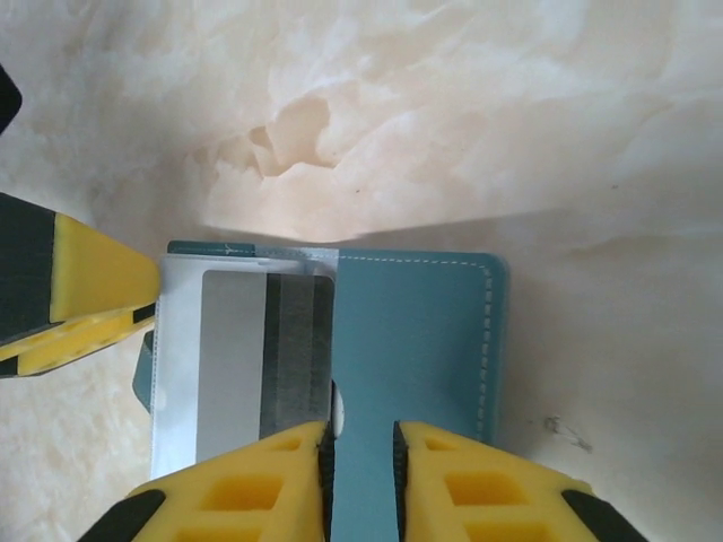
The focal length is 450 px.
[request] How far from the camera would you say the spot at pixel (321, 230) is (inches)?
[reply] 6.1
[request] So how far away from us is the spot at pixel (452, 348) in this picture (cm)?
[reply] 11.3
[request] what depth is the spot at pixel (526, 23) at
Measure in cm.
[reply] 11.5
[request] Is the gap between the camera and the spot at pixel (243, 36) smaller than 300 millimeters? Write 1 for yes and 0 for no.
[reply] 1
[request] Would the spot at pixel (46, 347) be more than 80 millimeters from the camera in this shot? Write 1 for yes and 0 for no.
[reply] 1
